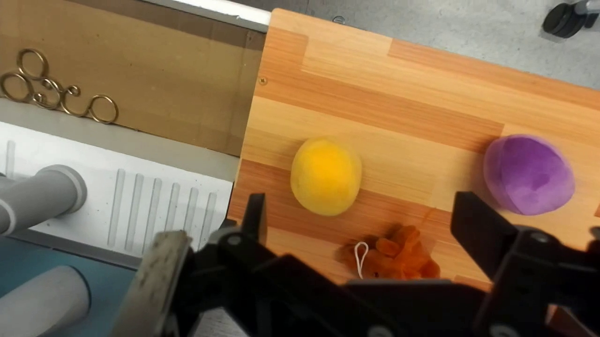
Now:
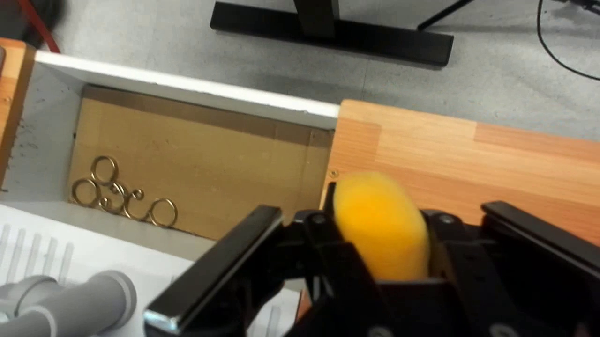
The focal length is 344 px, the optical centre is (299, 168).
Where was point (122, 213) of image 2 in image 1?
[59, 109]
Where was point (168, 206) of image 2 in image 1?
[108, 103]
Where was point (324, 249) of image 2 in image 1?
on the gripper
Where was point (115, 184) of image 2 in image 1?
[47, 80]
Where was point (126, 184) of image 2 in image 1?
[59, 79]
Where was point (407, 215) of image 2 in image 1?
moved
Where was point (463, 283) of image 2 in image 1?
on the gripper
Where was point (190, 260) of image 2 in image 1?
[135, 156]
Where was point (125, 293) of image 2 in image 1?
[75, 184]
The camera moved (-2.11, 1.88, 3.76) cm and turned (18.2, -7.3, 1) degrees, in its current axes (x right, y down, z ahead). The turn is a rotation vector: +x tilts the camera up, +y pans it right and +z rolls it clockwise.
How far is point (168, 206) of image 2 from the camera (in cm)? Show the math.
In image 1: (108, 103)
Lens distortion: small
With the camera's turn undone = (108, 103) rotated by (-18.2, 7.3, -1) degrees = (163, 217)
Shift in y = 217 − 206 = 11 px
Pixels from centre = 217 − 168 = 49 px
Depth = (focal length × move down − pixels from centre × move ahead) / shift = (344 × 1.88 − 49 × 3.76) / 11 = (646.72 − 184.24) / 11 = 462.48 / 11 = 42.0 cm
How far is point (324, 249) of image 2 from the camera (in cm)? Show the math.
In image 1: it moves with the camera, so can't triangulate
Depth ≈ 10.3 cm
